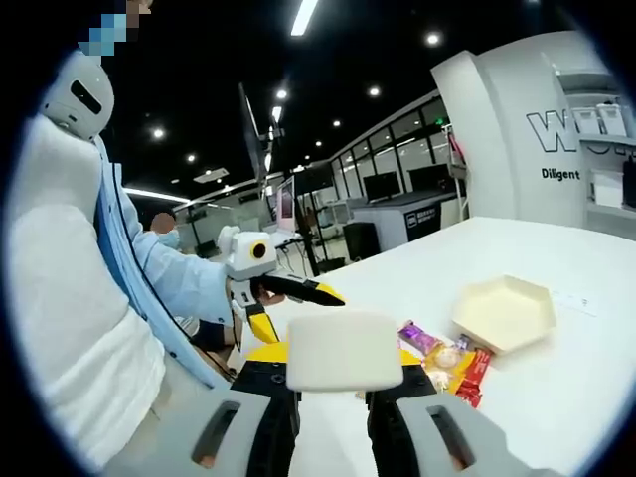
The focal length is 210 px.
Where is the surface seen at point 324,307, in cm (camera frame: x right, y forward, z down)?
(-1.3, 50.9, 14.9)

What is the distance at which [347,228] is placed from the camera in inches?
117.46

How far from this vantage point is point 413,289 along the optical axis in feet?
1.556

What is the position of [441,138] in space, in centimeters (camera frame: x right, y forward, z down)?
(191.9, 286.9, -187.5)

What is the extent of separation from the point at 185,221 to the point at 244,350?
540.2 centimetres

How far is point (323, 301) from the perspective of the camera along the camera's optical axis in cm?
29.7

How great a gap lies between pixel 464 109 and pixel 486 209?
4.142ft

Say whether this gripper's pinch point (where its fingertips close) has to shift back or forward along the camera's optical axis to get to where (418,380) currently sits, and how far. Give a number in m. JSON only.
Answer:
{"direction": "back", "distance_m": 0.063}

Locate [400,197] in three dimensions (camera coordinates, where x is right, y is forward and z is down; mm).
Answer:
(1045, 2893, -744)

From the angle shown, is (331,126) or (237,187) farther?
(237,187)

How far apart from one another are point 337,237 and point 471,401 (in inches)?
178.57

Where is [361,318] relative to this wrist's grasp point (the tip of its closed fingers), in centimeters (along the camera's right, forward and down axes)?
(-0.1, -6.2, -3.2)

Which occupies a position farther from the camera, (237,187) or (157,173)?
(237,187)

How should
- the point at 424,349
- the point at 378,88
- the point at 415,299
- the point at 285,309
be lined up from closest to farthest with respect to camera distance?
the point at 424,349 → the point at 415,299 → the point at 285,309 → the point at 378,88

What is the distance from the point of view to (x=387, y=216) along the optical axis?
2.425 m

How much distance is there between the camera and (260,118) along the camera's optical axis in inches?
119.20

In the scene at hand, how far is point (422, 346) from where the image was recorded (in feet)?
0.917

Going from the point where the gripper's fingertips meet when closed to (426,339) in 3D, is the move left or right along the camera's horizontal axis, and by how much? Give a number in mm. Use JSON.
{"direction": "right", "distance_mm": 143}

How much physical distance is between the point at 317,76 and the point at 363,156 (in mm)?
3038

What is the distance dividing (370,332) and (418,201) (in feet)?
7.883

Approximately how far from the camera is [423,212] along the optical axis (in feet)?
7.254

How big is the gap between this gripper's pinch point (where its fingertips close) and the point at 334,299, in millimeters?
164

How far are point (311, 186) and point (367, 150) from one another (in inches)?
115.84

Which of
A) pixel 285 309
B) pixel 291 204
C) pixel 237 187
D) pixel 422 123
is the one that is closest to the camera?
pixel 285 309

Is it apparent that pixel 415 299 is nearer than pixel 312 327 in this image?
No

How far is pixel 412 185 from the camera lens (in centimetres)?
365.6

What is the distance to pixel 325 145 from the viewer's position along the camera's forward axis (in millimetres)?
5178
